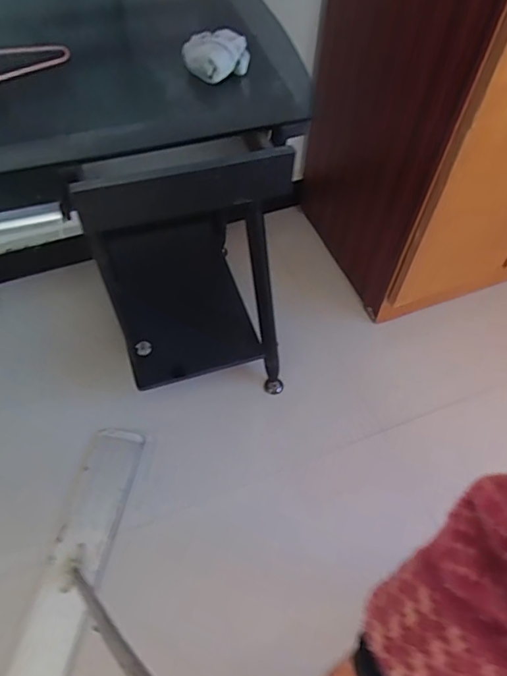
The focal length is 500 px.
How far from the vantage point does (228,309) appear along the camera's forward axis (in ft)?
4.02

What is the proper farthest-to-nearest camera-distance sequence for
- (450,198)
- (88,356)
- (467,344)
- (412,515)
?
(88,356) > (467,344) > (412,515) > (450,198)

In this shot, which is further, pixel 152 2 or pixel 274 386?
pixel 274 386

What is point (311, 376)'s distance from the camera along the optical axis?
1.25 meters

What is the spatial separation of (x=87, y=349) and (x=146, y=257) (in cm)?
52.3

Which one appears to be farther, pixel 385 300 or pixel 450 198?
pixel 385 300

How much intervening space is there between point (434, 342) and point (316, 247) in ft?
1.55

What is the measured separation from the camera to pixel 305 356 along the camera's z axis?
1268 mm

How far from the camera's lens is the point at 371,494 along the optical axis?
3.974 feet

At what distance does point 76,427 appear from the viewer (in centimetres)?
157.7

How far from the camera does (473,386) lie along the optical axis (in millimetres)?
1269

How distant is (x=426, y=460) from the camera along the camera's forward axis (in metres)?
1.22

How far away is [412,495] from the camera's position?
1.20m

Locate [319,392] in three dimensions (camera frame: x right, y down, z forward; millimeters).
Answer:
(165, 137, 1246)

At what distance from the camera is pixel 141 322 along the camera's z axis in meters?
1.16

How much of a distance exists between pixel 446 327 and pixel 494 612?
115.3 cm

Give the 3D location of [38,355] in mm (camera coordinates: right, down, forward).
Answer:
(-661, 54, 1523)

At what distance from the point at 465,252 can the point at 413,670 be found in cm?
109.8

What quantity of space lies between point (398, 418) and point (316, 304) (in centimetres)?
36.0

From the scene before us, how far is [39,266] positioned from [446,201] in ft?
3.60

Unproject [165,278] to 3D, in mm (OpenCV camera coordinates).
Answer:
(-211, -143, 1187)

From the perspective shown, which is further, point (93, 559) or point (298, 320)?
point (298, 320)

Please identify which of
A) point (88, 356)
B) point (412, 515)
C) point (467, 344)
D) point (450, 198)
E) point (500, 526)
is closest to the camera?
point (500, 526)
